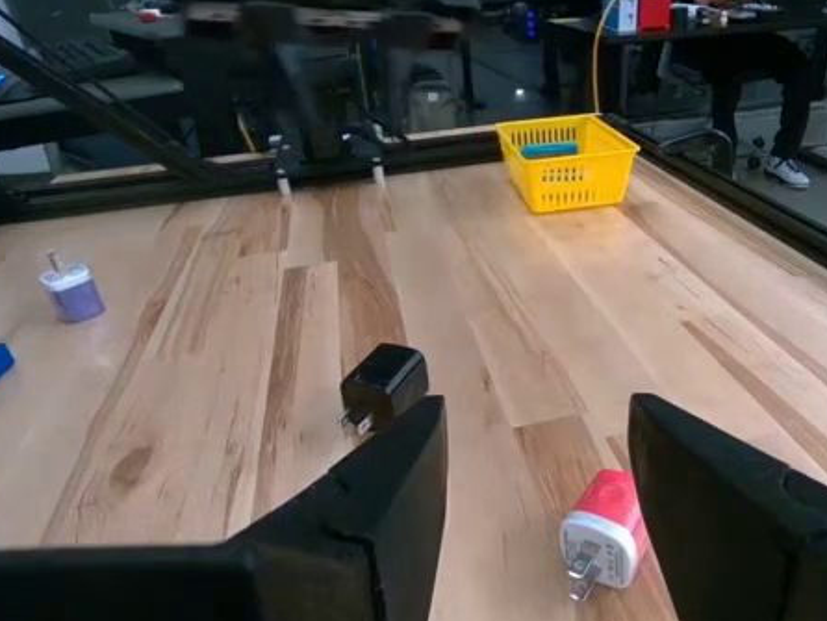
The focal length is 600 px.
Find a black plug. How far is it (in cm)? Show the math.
Location: (382, 386)
Edge pixels: (344, 423), (420, 352)
Size in the image = √((420 − 344)² + (423 − 352)²) = 104 px
Actual size ≈ 5.6 cm
Distance from the camera = focal length × actual size / size in the image = 600 × 5.6 / 104 = 32.3 cm
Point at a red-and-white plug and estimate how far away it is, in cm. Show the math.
Location: (601, 534)
Edge pixels: (591, 484), (614, 587)
Size in the image = √((614 − 591)² + (587 − 484)²) = 106 px
Actual size ≈ 3.9 cm
Distance from the camera = focal length × actual size / size in the image = 600 × 3.9 / 106 = 22.1 cm
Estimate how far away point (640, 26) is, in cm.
276.3
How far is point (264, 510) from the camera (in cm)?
28.3
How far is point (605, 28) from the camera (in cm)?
280.1
